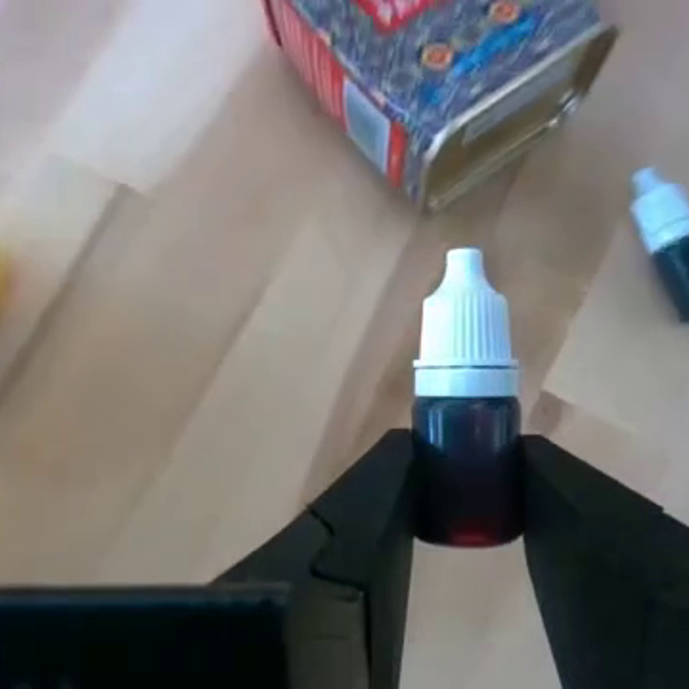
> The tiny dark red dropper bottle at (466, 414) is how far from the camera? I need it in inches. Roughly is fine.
approximately 4 in
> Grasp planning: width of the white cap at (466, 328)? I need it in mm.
approximately 14 mm
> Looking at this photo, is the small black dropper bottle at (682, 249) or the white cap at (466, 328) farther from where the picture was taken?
the small black dropper bottle
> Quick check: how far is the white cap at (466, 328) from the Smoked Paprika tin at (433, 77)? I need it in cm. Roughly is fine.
approximately 9 cm
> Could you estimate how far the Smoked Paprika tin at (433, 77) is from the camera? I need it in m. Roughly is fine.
approximately 0.16 m
